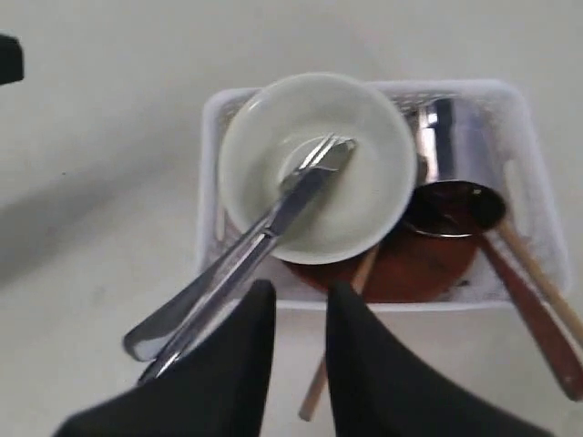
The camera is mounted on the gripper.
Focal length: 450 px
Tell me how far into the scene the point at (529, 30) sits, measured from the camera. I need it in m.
0.417

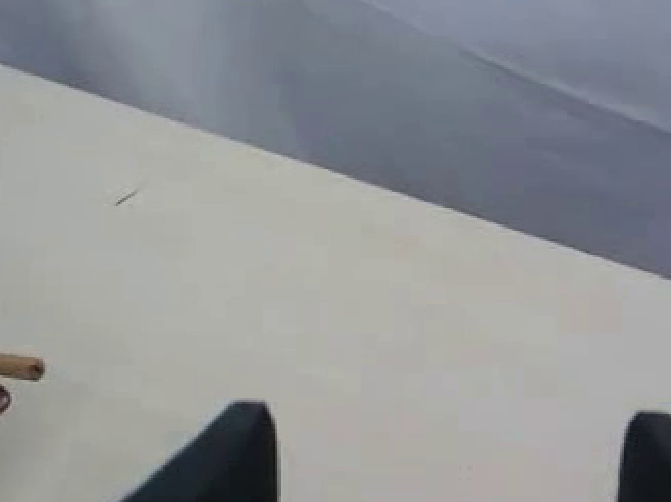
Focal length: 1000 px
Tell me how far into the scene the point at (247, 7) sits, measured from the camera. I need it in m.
0.953

